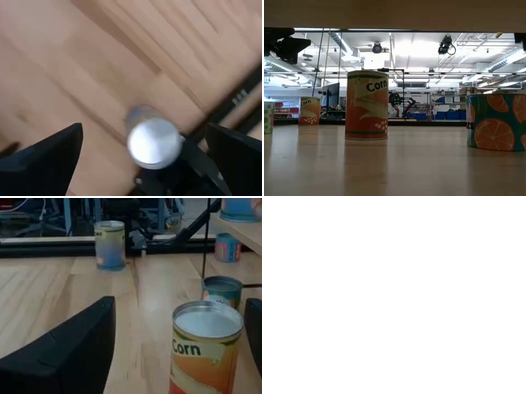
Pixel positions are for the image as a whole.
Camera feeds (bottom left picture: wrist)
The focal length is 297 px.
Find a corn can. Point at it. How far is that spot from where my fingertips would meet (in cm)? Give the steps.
Where the fingertips would meet: at (187, 314), depth ≈ 11.0 cm
Corn can: at (204, 361), depth ≈ 26.8 cm
Forward = object depth − fingertip depth = 26.8 − 11.0 = 15.8 cm
Right of the fingertips ≈ 3.0 cm
Down from the fingertips ≈ 7.1 cm
Distance = √(forward² + right² + down²) = √(15.8² + 3.0² + 7.1²) = 17.6 cm
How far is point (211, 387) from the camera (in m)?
0.276
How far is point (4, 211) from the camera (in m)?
3.342
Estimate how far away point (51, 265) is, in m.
0.686
